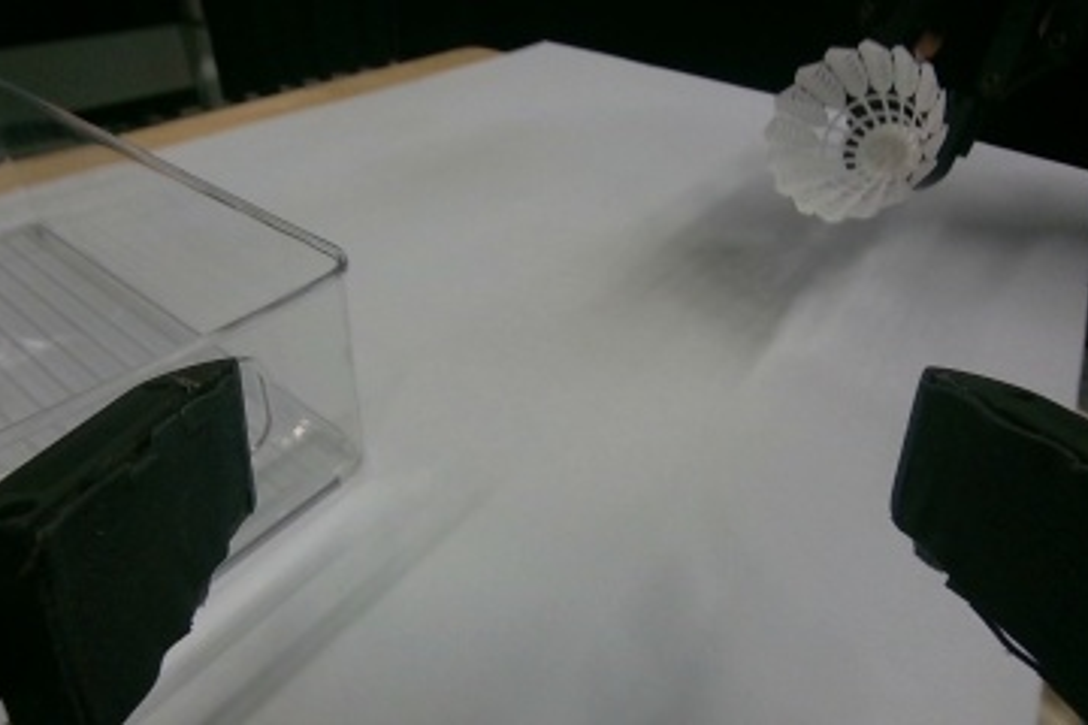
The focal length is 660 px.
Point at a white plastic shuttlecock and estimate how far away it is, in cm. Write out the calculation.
Position in the image: (856, 134)
Endpoints: (848, 48), (865, 216)
Size in the image = √((865 - 848)² + (216 - 48)²) = 169 px
Actual size ≈ 6.7 cm
Distance = focal length · actual size / size in the image = 660 · 6.7 / 169 = 26.2 cm
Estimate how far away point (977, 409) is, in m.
0.07
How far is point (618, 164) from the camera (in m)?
0.44
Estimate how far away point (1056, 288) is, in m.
0.34
